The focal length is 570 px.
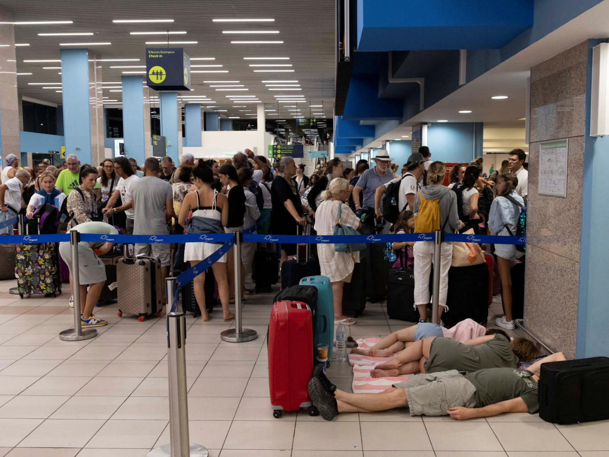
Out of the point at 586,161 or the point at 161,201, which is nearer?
the point at 586,161

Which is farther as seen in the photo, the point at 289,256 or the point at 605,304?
the point at 289,256

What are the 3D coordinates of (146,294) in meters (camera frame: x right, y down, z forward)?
(-1.74, 0.73, 6.27)

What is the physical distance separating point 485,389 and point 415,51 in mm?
4833

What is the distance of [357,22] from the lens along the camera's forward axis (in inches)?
185

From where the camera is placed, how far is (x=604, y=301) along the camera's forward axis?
13.7ft

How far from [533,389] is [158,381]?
110 inches

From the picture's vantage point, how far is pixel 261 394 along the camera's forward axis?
13.7 ft

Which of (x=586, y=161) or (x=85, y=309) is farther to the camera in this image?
(x=85, y=309)

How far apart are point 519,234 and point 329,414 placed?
308 cm

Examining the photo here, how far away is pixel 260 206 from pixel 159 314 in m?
2.06

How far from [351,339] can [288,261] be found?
60.4 inches

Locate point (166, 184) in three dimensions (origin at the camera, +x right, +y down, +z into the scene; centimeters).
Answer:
(-158, -51, 653)

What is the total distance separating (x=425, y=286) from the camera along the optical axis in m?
5.70

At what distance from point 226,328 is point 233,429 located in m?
2.41

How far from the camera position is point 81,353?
5202 millimetres

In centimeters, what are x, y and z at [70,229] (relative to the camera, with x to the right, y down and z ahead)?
(-233, 1, 572)

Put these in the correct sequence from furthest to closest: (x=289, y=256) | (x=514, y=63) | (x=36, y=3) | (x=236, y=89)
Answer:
(x=236, y=89)
(x=36, y=3)
(x=289, y=256)
(x=514, y=63)

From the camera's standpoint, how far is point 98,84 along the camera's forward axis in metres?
16.4

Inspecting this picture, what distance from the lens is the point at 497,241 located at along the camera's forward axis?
5.51m

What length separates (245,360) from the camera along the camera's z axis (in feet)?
16.3

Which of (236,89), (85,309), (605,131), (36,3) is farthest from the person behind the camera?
(236,89)

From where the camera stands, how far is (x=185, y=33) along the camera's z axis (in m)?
13.9
